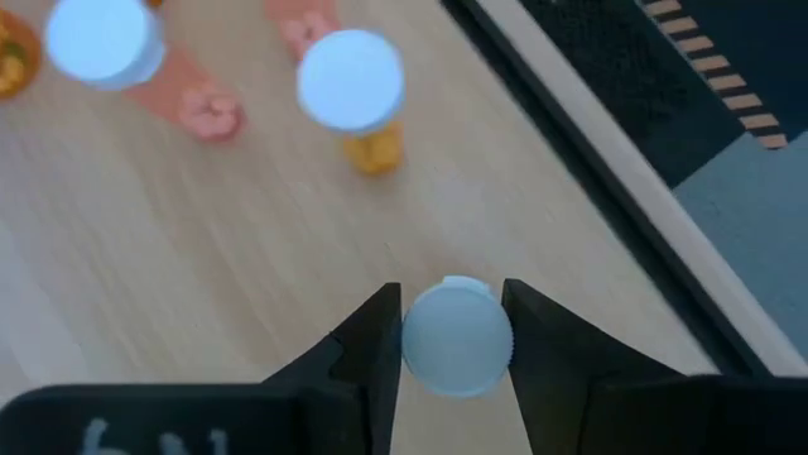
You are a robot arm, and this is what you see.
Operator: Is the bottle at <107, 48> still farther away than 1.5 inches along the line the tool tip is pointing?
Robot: nope
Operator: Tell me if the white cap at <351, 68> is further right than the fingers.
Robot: nope
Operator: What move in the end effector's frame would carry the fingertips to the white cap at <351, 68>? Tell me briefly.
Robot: You'd move 1.0 inches left, 2.3 inches up and 0.6 inches forward.
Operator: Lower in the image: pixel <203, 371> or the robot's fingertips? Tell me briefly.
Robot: Pixel <203, 371> is lower in the image.
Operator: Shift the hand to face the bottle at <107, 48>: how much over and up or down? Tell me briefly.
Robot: That's 3.5 inches left and 2.5 inches up.
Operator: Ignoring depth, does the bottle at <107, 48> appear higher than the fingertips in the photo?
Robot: Yep.
